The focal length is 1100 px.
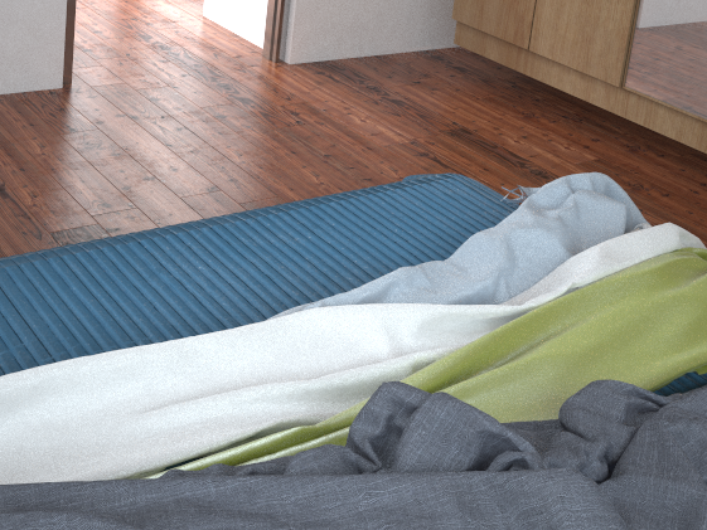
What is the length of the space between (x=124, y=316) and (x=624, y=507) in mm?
896

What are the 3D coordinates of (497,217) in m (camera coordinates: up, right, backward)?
(0.11, 0.32, -2.50)

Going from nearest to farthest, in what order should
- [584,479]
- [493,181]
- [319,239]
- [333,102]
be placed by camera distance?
[584,479] < [319,239] < [493,181] < [333,102]

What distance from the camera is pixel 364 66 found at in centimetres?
440

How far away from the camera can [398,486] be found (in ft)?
4.50

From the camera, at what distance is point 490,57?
14.0 feet

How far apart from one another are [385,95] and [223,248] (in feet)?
6.62

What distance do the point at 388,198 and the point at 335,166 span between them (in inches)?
37.0

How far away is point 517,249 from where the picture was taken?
86.6 inches

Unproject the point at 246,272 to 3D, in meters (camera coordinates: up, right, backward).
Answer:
(-0.01, -0.20, -2.14)

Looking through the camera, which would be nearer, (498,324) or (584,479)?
(584,479)

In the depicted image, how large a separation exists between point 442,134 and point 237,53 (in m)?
1.03

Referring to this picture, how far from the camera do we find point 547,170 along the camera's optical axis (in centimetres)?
361

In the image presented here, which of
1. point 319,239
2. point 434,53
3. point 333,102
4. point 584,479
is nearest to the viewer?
point 584,479

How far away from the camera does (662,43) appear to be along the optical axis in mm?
3580

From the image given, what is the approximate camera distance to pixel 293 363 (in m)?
1.80

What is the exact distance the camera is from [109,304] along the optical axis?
6.49 ft

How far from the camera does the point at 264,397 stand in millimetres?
1700

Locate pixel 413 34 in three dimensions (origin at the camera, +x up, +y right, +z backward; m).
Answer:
(0.97, 0.26, -4.63)

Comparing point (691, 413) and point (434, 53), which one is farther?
point (434, 53)

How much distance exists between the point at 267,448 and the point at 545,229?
889mm

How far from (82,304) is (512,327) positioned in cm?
74

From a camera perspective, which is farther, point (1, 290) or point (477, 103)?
point (477, 103)
